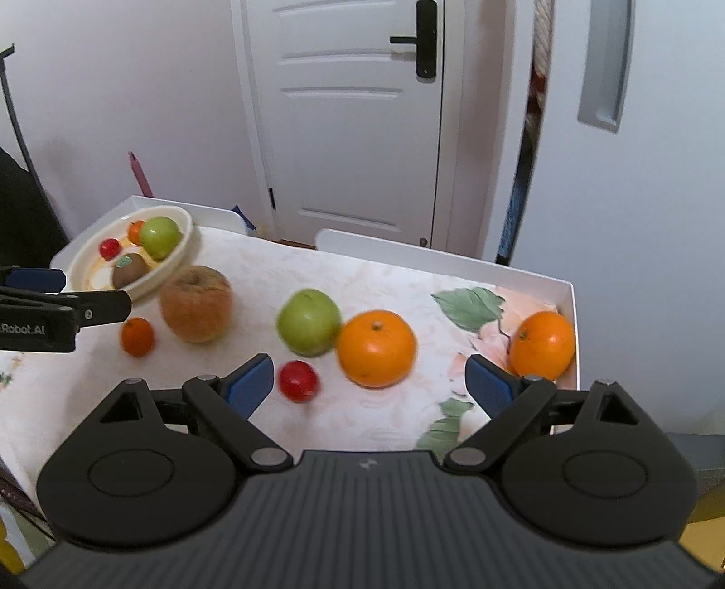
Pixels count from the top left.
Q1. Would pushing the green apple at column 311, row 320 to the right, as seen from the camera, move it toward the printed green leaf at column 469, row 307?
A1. Yes.

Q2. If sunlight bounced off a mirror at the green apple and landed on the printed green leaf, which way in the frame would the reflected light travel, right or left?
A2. Right.

